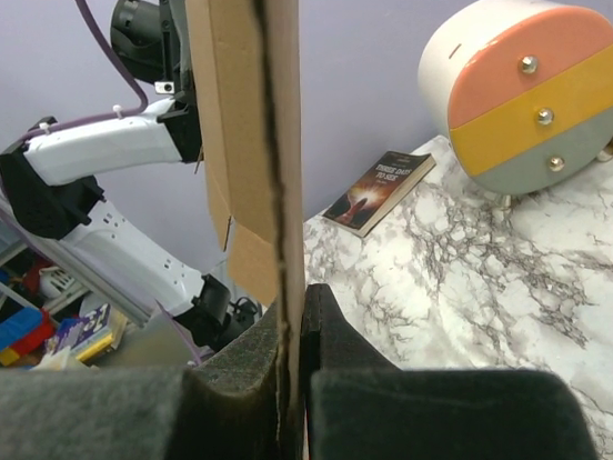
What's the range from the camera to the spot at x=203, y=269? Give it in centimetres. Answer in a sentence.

The z-distance from the camera to the spot at x=203, y=269 is 102.1 centimetres.

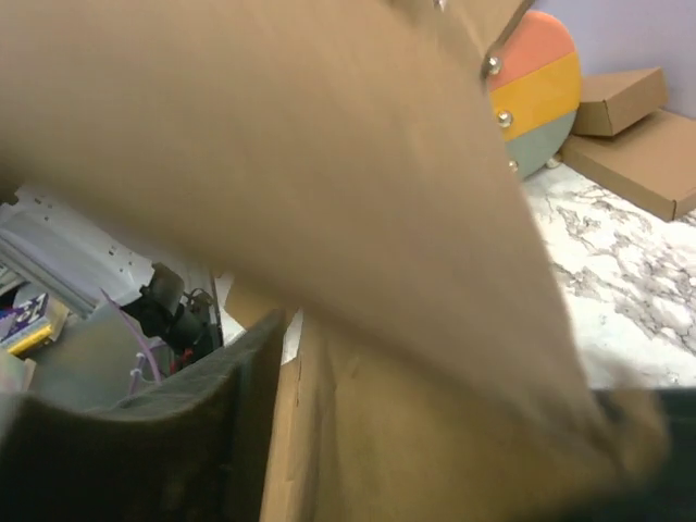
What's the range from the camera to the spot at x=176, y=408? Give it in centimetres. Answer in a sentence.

The z-distance from the camera to the spot at x=176, y=408 is 6.6 centimetres.

